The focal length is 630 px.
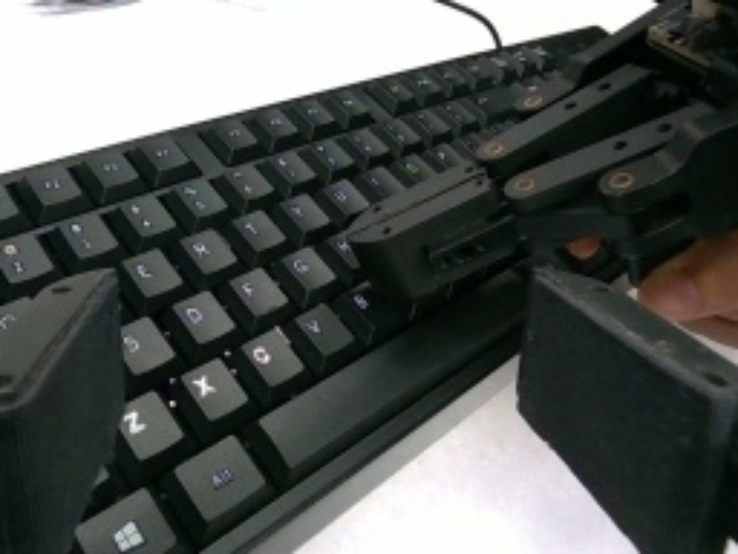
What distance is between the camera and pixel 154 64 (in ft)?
0.873

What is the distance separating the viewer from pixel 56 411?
2.75 inches

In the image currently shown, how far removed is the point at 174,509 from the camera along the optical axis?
0.137m

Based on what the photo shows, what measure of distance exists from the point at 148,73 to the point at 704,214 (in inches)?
8.45

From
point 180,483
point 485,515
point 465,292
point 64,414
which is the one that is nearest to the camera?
point 64,414

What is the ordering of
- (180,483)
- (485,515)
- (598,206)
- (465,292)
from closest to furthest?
1. (180,483)
2. (598,206)
3. (485,515)
4. (465,292)

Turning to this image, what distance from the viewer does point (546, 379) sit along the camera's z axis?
0.097m

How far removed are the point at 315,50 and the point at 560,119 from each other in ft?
0.588

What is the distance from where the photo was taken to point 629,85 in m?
0.176

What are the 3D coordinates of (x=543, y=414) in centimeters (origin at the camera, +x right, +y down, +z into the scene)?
(2.5, 2.0, 9.8)

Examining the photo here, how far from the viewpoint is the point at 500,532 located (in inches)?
7.09

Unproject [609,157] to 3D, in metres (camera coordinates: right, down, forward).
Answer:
(0.056, -0.029, 0.159)

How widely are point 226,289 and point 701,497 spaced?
12.9 cm

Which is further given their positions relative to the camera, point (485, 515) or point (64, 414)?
point (485, 515)

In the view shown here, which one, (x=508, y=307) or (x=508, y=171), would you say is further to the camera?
(x=508, y=307)

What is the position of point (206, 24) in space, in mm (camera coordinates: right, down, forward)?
(-82, -126, 302)

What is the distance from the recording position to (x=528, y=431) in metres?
0.207

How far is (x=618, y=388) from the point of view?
82mm

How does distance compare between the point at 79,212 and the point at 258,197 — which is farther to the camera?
the point at 258,197

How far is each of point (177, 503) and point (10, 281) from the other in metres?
0.070

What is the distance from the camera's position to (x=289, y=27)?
326 millimetres

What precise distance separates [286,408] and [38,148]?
13.7 centimetres

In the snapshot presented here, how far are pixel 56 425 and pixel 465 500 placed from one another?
0.449 feet
